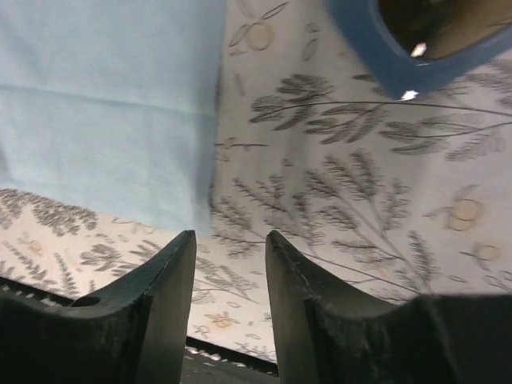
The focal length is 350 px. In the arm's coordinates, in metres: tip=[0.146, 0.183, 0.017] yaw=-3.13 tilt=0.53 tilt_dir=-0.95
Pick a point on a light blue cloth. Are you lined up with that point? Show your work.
Light blue cloth: at (90, 72)
Where the gripper would land: (239, 222)
Offset right in the picture ≈ -0.068 m
Offset up in the picture ≈ 0.066 m
Picture right, in the arm's axes = (cos(yaw), sin(yaw)) = (cos(-3.13), sin(-3.13)) = (-1.000, -0.012)
Picture up, in the arm's axes = (-sin(yaw), cos(yaw)) = (0.012, -1.000)
Move = offset right · picture right + offset up · picture up = -0.068 · (-1.000, -0.012) + 0.066 · (0.012, -1.000) = (0.069, -0.065) m
Target = tip + move = (0.146, 0.183) + (0.069, -0.065) = (0.215, 0.118) m
Distance to move = √(0.069² + (-0.065)²) = 0.095 m
Lined up (within 0.02 m)? 0.095 ≥ 0.02, so no
